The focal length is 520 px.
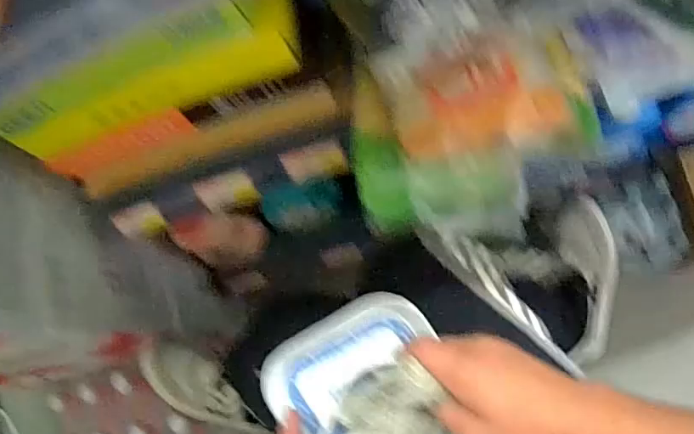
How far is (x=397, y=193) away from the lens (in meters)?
0.505

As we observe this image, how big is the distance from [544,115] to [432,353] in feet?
0.873

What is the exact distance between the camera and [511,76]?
17.95 inches

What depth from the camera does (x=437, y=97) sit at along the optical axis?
465 millimetres

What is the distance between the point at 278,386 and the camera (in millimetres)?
415

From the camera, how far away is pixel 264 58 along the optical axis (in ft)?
1.498

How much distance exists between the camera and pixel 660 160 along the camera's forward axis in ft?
2.657

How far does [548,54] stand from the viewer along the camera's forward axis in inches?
19.37

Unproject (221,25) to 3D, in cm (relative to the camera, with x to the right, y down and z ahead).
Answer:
(-11.3, -15.8, 41.4)

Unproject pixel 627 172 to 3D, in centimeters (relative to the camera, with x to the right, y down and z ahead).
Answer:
(49.0, -7.9, 82.0)

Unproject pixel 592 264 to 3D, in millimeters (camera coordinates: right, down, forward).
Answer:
(382, 78, 752)

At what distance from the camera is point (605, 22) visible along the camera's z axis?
463 millimetres

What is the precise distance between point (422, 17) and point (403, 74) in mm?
61

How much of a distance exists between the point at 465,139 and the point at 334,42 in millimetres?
171

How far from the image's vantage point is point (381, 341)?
1.406 ft
